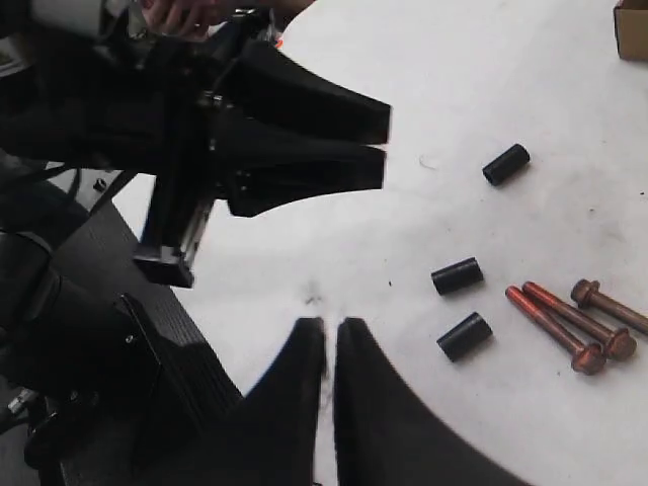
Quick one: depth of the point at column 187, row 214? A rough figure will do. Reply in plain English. From the lens, the point at column 187, row 214 is about 19 centimeters away.
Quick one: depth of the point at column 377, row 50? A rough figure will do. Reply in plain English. From the lens, the point at column 377, row 50 is about 59 centimeters away.
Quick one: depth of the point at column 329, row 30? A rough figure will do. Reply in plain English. From the lens, the point at column 329, row 30 is about 68 centimeters away.
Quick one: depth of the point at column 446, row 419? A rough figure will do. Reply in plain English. From the lens, the point at column 446, row 419 is about 31 centimeters away.
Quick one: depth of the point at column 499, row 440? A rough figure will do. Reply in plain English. From the lens, the point at column 499, row 440 is about 29 centimeters away.
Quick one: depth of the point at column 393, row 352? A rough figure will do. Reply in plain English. From the lens, the point at column 393, row 352 is about 36 centimeters away.
